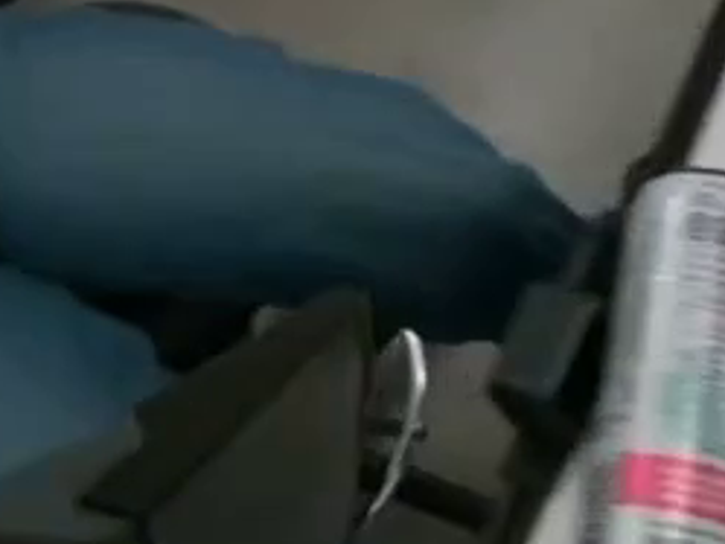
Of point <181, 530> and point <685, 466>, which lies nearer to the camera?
point <181, 530>

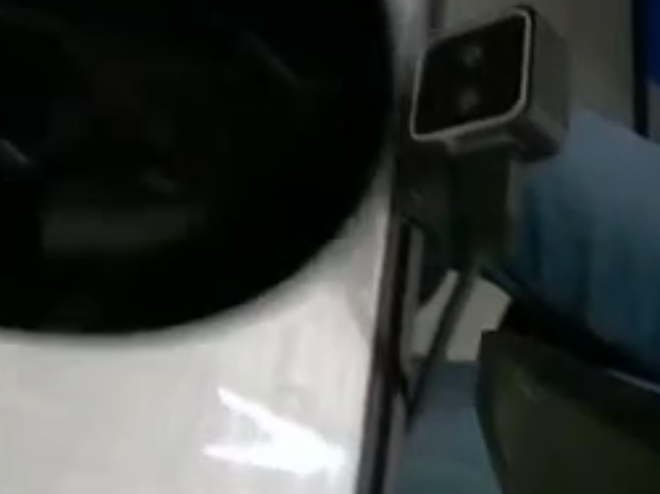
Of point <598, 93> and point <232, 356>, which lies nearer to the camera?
point <232, 356>

